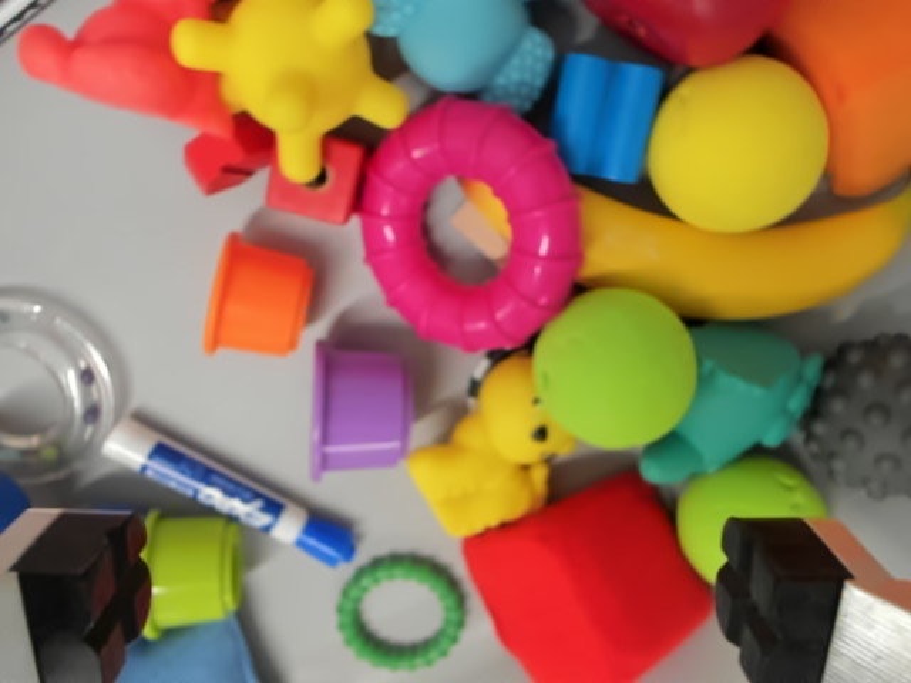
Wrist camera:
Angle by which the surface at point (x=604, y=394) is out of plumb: 76 degrees
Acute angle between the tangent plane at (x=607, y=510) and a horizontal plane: 56 degrees
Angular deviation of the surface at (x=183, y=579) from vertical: 55 degrees
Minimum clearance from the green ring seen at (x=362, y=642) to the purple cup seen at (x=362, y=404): 0.074m
